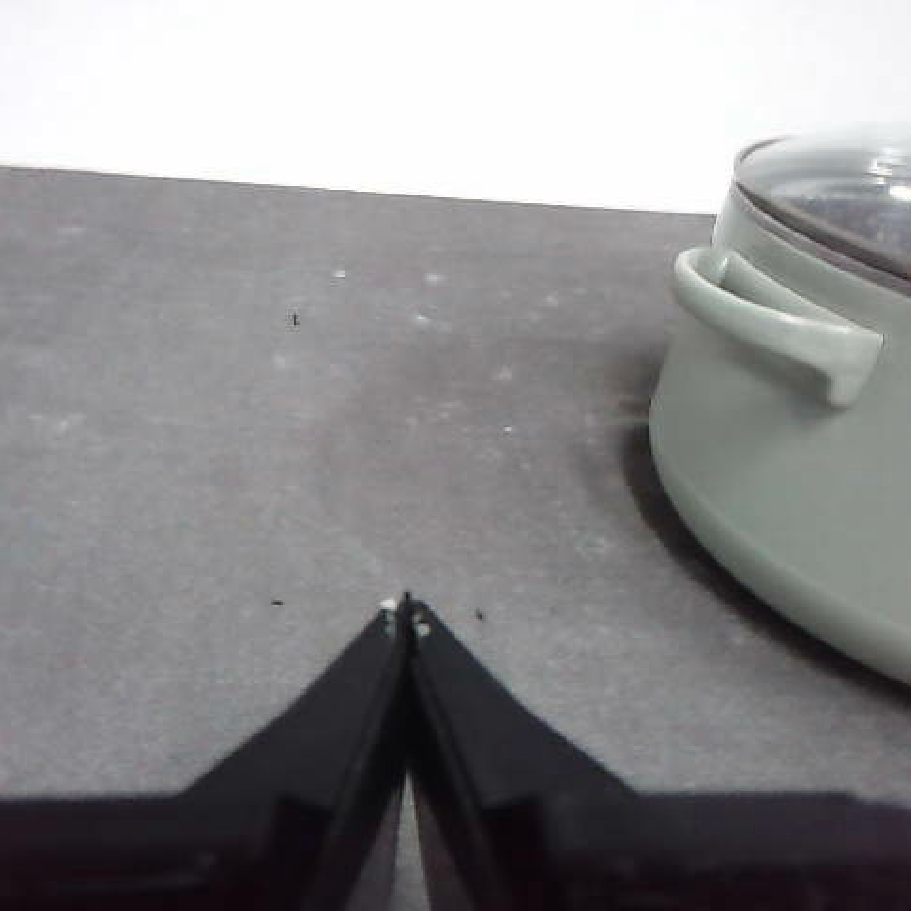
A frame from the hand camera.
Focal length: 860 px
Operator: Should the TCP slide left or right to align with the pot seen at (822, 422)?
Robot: right
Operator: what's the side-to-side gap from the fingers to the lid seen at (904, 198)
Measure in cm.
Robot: right by 22.0
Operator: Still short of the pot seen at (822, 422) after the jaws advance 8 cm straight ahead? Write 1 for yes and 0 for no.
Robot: 1
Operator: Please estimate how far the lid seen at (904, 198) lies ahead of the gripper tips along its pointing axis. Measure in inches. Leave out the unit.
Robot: 11.1
